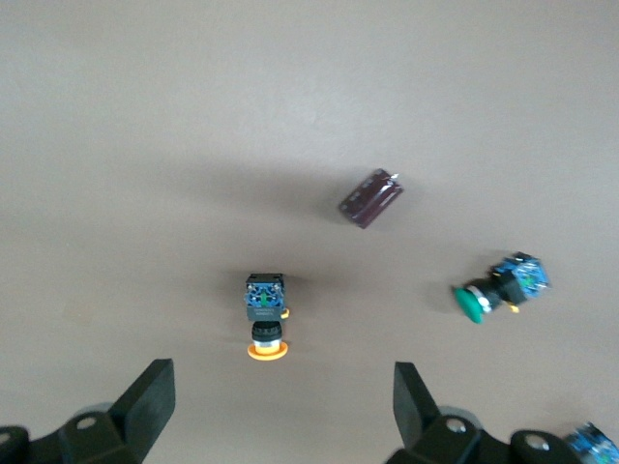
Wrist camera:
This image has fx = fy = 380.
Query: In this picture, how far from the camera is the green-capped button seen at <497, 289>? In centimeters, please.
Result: 35.1
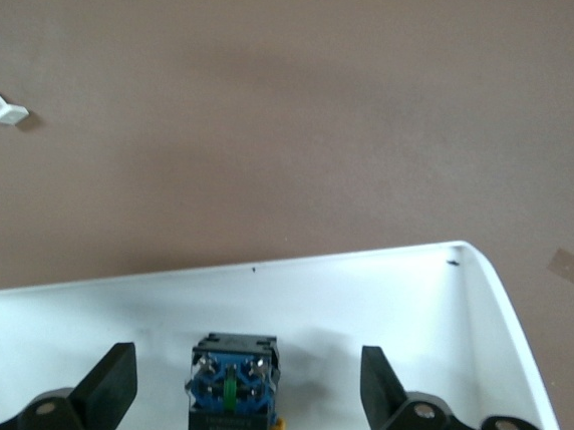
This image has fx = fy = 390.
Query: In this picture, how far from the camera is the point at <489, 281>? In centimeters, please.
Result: 17.9
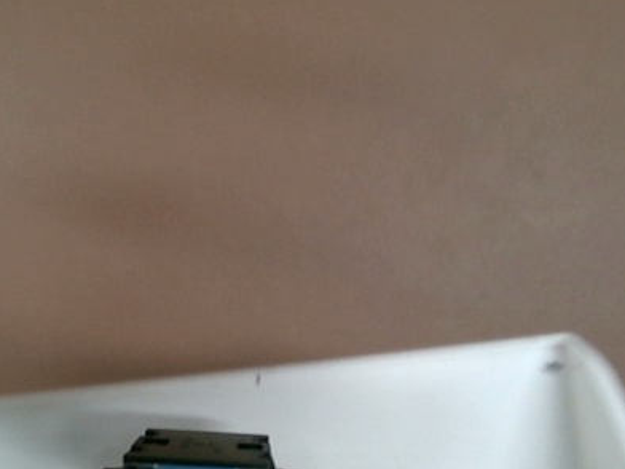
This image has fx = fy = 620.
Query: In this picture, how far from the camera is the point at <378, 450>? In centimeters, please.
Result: 28.4
